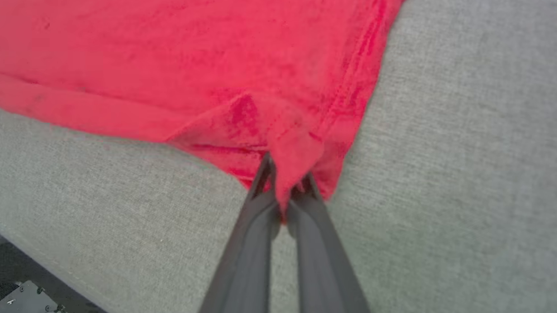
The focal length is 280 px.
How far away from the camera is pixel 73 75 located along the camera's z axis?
17.7 centimetres

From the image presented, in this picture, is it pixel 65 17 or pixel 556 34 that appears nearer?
pixel 556 34

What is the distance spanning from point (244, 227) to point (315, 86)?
93 mm

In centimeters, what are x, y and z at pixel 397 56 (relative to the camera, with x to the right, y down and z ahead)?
(6.3, -5.3, 14.1)

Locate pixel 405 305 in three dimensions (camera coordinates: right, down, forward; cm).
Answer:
(5.6, 6.5, 12.1)

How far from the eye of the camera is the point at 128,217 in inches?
6.19

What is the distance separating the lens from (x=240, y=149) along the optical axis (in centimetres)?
14.3

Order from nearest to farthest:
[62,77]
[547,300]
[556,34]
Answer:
[547,300] < [556,34] < [62,77]

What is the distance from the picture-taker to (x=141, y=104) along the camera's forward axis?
160 mm

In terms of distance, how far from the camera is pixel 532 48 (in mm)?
131

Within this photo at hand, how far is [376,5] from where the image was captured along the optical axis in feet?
0.48

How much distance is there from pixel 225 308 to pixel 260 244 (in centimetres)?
1.7

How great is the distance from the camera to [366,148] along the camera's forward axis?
0.441 ft

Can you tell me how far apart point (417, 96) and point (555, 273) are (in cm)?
9.7

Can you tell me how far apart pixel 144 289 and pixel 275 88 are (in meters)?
0.13

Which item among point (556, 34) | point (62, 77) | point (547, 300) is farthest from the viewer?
point (62, 77)

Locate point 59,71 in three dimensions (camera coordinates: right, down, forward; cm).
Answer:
(-15.0, -5.8, 18.0)

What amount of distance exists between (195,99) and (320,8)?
89 mm

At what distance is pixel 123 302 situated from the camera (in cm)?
15.3

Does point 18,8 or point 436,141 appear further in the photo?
point 18,8

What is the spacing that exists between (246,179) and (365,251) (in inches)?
2.61

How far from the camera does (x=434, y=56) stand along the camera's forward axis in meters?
0.14

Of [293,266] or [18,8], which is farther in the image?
[18,8]
